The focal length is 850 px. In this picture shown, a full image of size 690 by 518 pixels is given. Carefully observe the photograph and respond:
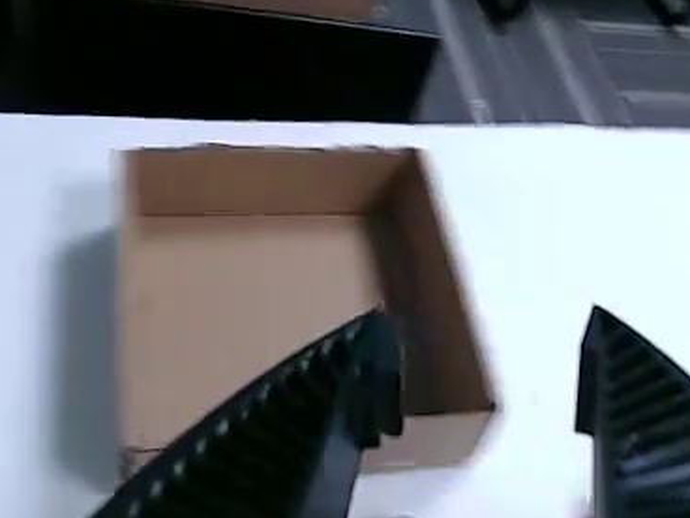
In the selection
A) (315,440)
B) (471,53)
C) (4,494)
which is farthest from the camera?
(471,53)

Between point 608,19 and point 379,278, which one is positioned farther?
point 608,19

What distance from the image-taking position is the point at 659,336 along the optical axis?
0.446 metres

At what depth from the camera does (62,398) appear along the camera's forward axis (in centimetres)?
37.2

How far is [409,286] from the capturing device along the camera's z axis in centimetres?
42.4

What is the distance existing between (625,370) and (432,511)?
0.276 metres

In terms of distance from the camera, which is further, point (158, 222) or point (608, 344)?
point (158, 222)

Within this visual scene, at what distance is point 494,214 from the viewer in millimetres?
471

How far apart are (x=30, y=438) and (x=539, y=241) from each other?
10.51 inches

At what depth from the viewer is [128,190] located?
0.385 meters

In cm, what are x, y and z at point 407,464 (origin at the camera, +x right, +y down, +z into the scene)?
(2.8, 8.8, 37.6)

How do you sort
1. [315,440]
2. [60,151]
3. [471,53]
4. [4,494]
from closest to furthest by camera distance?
[315,440] → [4,494] → [60,151] → [471,53]

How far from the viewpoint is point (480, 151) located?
1.628ft

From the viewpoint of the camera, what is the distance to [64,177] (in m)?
0.432

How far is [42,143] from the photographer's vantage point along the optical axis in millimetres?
440

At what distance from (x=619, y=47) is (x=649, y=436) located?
5.527ft

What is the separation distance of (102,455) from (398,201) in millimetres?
183

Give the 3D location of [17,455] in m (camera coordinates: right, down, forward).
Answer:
(-0.127, 0.076, 0.357)

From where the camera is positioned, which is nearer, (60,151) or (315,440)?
(315,440)

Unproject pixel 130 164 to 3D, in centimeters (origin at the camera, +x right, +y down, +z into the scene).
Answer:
(-9.6, -4.3, 39.1)

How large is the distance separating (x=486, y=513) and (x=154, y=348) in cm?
16.2

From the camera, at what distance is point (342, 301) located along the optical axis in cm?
42.1
